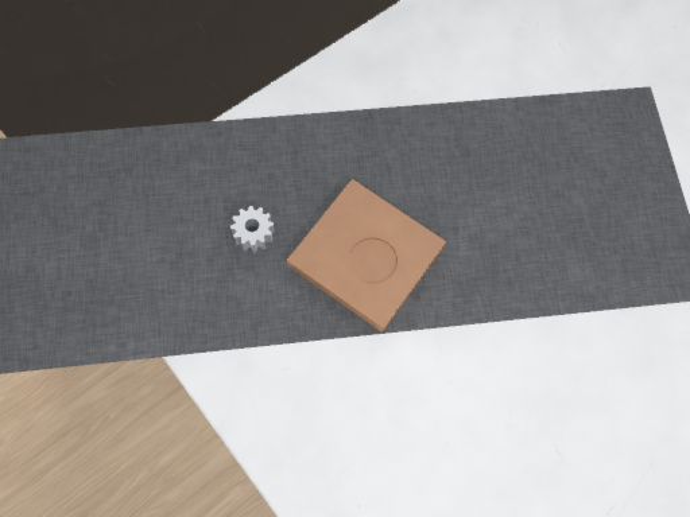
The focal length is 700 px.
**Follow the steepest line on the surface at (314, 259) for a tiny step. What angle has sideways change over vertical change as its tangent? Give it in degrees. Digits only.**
90

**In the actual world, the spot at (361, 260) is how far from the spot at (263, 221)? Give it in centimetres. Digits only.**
9.5

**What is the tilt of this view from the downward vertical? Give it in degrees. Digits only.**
20

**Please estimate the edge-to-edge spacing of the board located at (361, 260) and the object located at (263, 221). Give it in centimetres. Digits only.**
2.5

